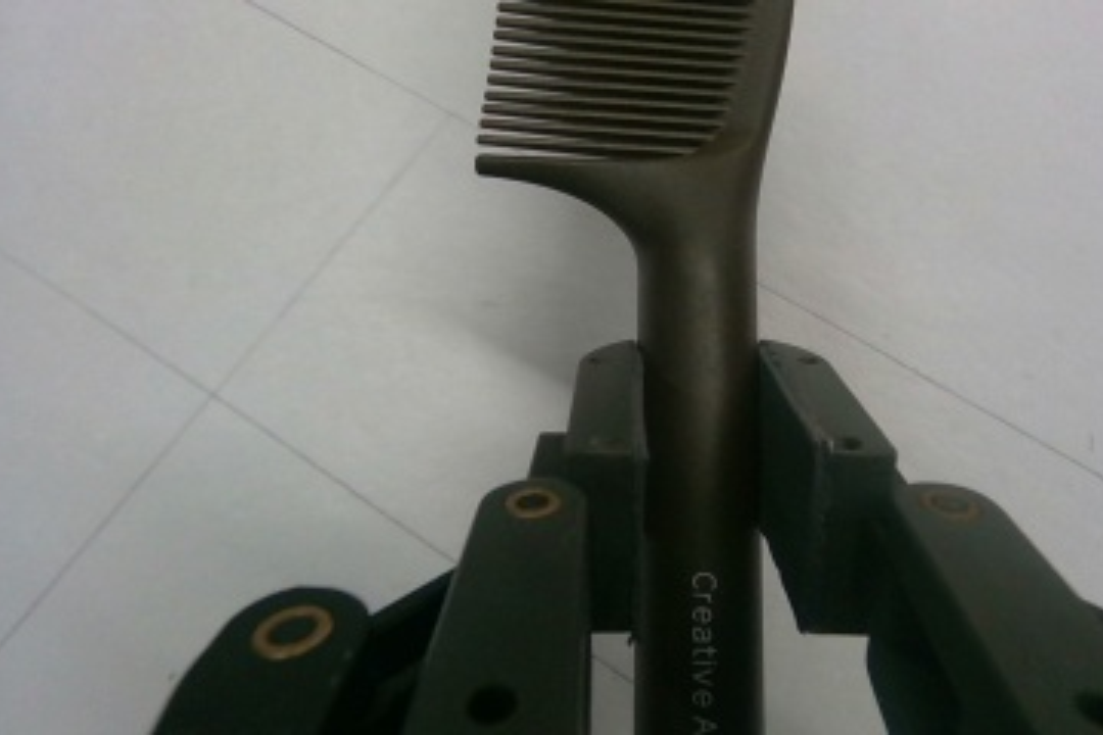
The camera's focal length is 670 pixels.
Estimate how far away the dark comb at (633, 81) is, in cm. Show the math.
Actual size ≈ 3.5 cm
Opposite edges: (488, 81), (736, 81)
Size in pixels = 736 - 488 = 248 px
Depth = focal length × actual size / size in pixels = 670 × 3.5 / 248 = 9.5 cm
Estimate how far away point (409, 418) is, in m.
0.155
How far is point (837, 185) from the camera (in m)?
0.175
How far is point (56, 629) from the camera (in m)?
0.140
